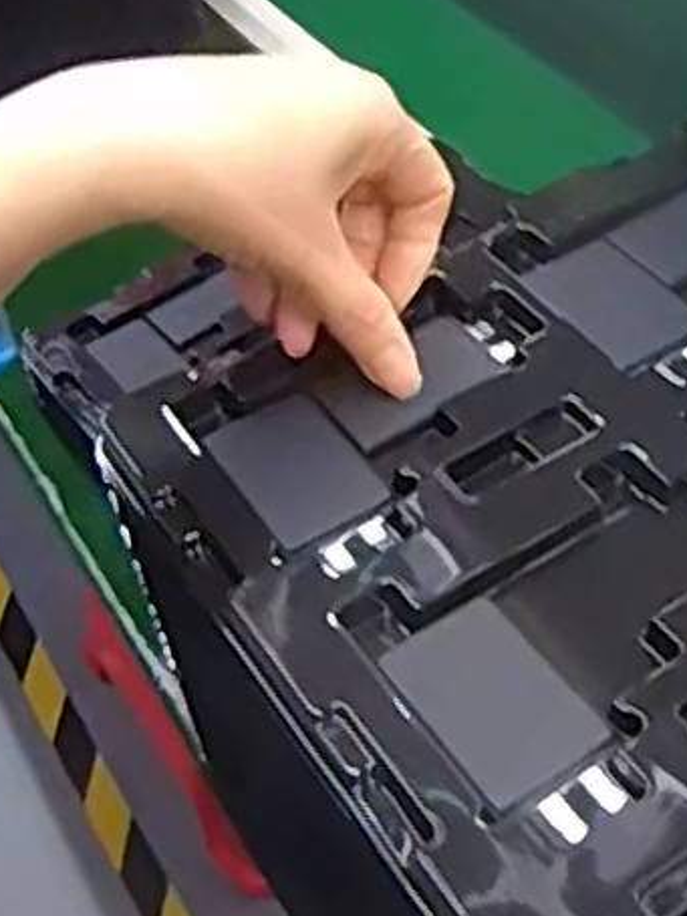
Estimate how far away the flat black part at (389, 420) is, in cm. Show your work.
Endpoints: (335, 420), (480, 340)
True size ≈ 5.1 cm
Size in the image = √((480 − 335)² + (420 − 340)²) = 166 px
Focal length ≈ 1270 px
Depth = focal length × true size ÷ size in the image = 1270 × 5.1 ÷ 166 = 39.0 cm
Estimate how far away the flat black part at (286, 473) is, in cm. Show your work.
Endpoints: (251, 413), (338, 531)
True size ≈ 4.4 cm
Size in the image = √((338 − 251)² + (531 − 413)²) = 147 px
Depth = focal length × true size ÷ size in the image = 1270 × 4.4 ÷ 147 = 38.0 cm
